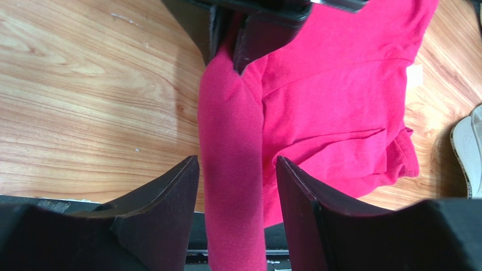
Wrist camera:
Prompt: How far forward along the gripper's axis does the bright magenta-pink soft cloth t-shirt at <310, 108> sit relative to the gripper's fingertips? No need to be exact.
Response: 8 cm

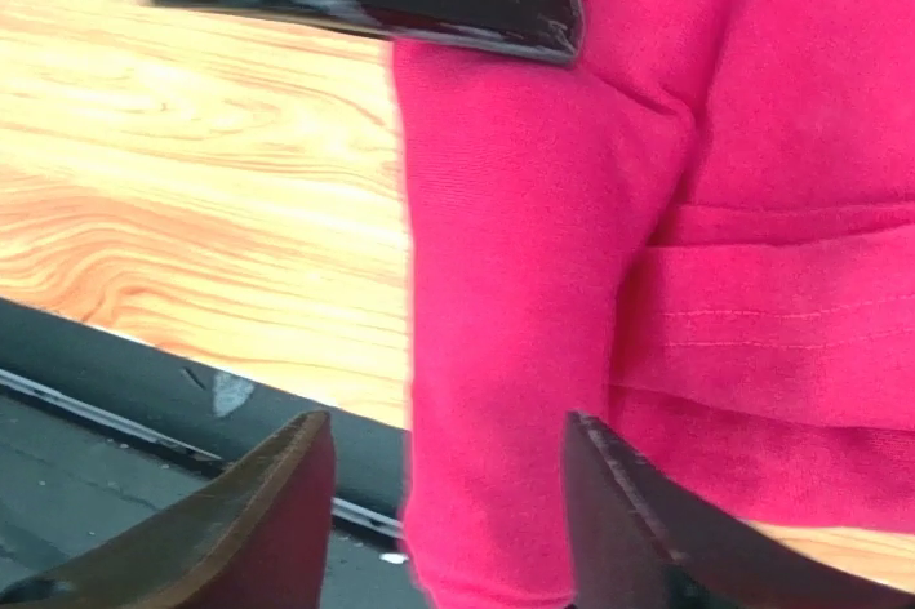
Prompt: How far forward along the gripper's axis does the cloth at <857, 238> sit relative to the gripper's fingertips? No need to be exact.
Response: 5 cm

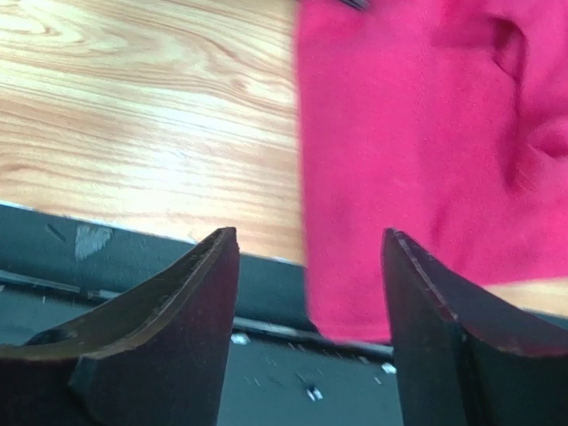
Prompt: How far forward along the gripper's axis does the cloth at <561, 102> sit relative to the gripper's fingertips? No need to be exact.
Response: 9 cm

